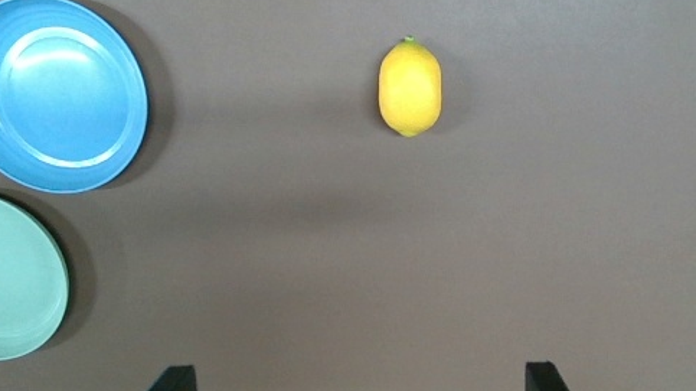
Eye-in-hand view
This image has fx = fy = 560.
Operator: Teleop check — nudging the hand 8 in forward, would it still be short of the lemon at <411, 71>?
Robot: yes
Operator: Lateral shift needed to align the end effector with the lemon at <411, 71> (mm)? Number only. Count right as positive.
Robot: 24
